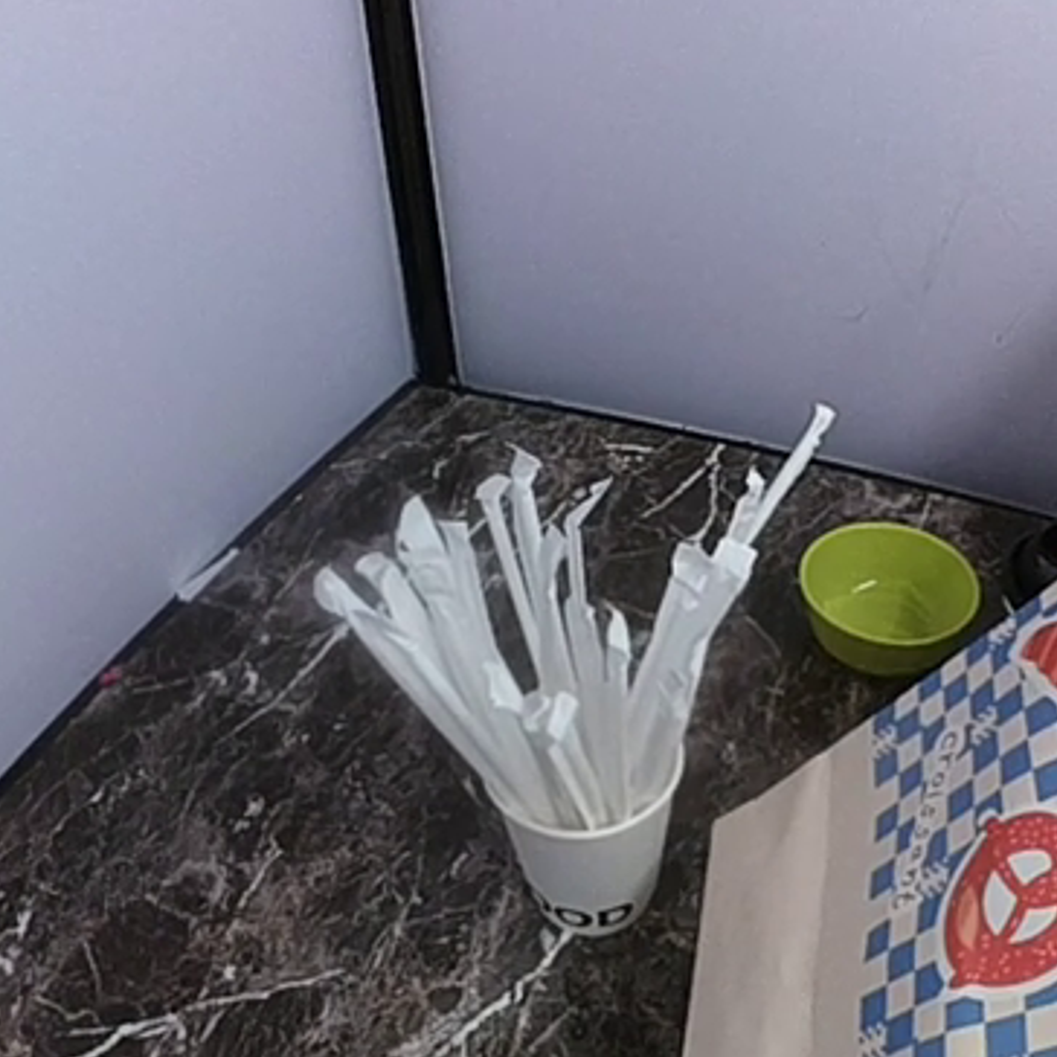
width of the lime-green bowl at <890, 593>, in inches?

4.5 inches

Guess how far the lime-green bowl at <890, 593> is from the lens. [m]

0.633 metres

